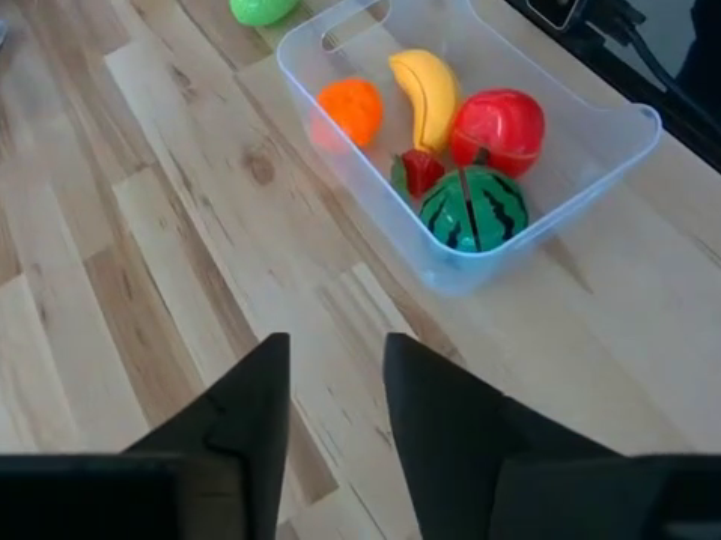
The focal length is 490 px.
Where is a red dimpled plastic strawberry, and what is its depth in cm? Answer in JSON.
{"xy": [416, 169], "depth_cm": 32.1}
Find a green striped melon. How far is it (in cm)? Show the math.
Location: (473, 221)
Endpoints: (443, 178), (507, 242)
Size in pixels = sqrt((507 - 443)^2 + (242 - 178)^2) = 91 px
True size: about 5.2 cm
Distance from the camera = focal length * true size / size in pixels = 490 * 5.2 / 91 = 28.0 cm
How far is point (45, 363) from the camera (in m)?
0.336
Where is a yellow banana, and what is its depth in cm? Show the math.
Location: (426, 78)
Endpoints: (413, 104), (459, 90)
Size in pixels = sqrt((459 - 413)^2 + (104 - 90)^2) = 48 px
True size: about 3.1 cm
Distance from the camera = focal length * true size / size in pixels = 490 * 3.1 / 48 = 31.6 cm
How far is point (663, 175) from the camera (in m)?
0.322
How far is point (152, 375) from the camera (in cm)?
32.1
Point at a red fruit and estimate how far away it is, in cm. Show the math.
Location: (500, 118)
Endpoints: (455, 121), (542, 139)
Size in pixels = sqrt((542 - 455)^2 + (139 - 121)^2) = 89 px
True size: about 5.4 cm
Distance from the camera = focal length * true size / size in pixels = 490 * 5.4 / 89 = 29.7 cm
